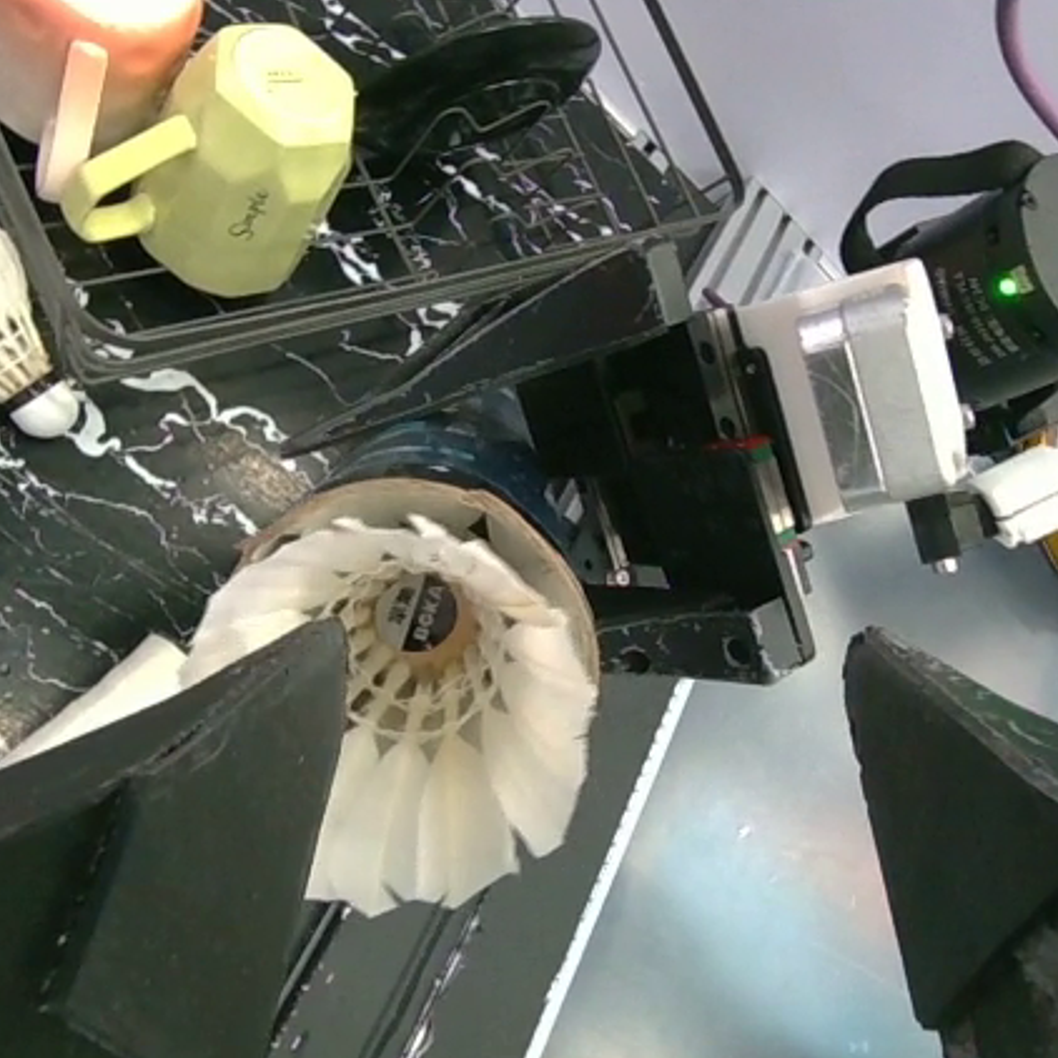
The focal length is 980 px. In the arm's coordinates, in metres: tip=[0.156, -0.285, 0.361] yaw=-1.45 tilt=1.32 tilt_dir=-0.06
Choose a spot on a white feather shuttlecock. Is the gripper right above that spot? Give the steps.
White feather shuttlecock: pixel (470, 693)
Going straight down, the gripper lands at: (475, 682)
Gap right in the image ~ 0.001 m
Gap up in the image ~ -0.001 m
Image right, in the arm's axes = (cos(yaw), sin(yaw)) = (cos(-1.45), sin(-1.45)) = (0.121, -0.993)
Image up, in the arm's axes = (-sin(yaw), cos(yaw)) = (0.993, 0.121)
Move = gap right * image right + gap up * image up = 0.001 * (0.121, -0.993) + (-0.001) * (0.993, 0.121) = (-0.001, -0.001) m
New position = tip + move = (0.156, -0.285) + (-0.001, -0.001) = (0.155, -0.286) m
Distance to move = sqrt((-0.001)**2 + (-0.001)**2) = 0.001 m
Lined up (within 0.02 m)? 0.001 < 0.02, so yes
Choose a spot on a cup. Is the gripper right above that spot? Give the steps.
Cup: pixel (81, 1)
Going straight down, the gripper lands at: (475, 682)
Gap right in the image ~ -0.094 m
Gap up in the image ~ 0.293 m
Image right, in the arm's axes = (cos(yaw), sin(yaw)) = (cos(-1.45), sin(-1.45)) = (0.121, -0.993)
Image up, in the arm's axes = (-sin(yaw), cos(yaw)) = (0.993, 0.121)
Move = gap right * image right + gap up * image up = -0.094 * (0.121, -0.993) + 0.293 * (0.993, 0.121) = (0.280, 0.129) m
New position = tip + move = (0.156, -0.285) + (0.280, 0.129) = (0.436, -0.156) m
Distance to move = sqrt(0.280**2 + 0.129**2) = 0.308 m
Lined up (within 0.02 m)? 0.308 >= 0.02, so no
